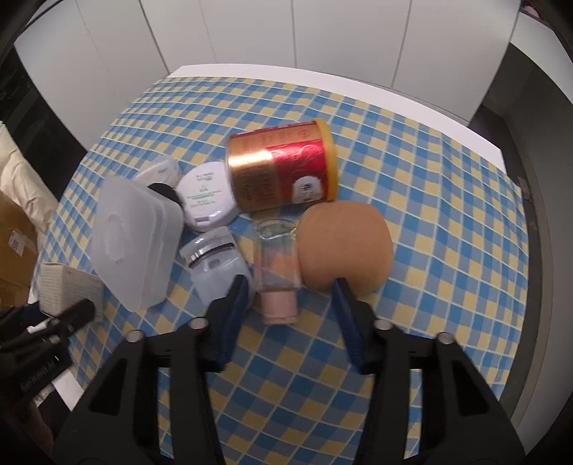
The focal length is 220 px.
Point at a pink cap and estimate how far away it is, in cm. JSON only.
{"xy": [279, 306], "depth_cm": 11.3}
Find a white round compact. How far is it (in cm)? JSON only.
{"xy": [210, 205], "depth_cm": 14.4}
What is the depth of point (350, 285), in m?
0.12
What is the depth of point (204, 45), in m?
0.83
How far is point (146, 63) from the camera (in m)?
0.84
